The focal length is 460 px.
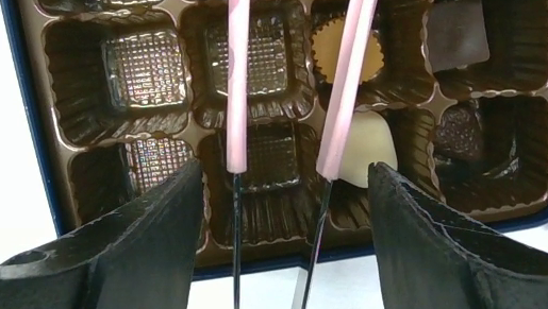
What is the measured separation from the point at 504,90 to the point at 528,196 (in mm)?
41

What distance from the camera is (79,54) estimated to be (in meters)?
0.166

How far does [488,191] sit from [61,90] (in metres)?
0.160

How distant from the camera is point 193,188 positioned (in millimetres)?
132

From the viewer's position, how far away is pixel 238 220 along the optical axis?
15.6 centimetres

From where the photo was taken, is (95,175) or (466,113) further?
(466,113)

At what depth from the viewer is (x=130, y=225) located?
0.307 ft

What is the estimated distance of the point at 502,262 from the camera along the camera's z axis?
70 mm

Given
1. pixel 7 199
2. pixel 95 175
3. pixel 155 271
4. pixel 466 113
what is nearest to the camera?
pixel 155 271

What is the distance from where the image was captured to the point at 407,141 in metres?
0.181

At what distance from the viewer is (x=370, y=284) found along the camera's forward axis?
0.232 meters

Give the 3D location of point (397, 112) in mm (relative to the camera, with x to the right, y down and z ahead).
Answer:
(49, -17, 182)

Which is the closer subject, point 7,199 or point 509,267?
point 509,267

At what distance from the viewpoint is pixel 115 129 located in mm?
173

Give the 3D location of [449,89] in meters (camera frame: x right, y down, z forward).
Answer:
(0.065, -0.024, 0.166)

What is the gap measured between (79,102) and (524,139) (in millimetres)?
168

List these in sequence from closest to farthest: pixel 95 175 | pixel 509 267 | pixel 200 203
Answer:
1. pixel 509 267
2. pixel 200 203
3. pixel 95 175

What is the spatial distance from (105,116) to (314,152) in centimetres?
8.2

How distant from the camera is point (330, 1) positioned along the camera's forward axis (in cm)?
16.0

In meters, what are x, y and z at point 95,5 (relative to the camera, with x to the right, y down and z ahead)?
(-0.069, -0.057, 0.175)

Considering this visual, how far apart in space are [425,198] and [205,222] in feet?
0.256

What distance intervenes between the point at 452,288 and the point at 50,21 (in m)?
0.135

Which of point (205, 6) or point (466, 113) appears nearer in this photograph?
point (205, 6)
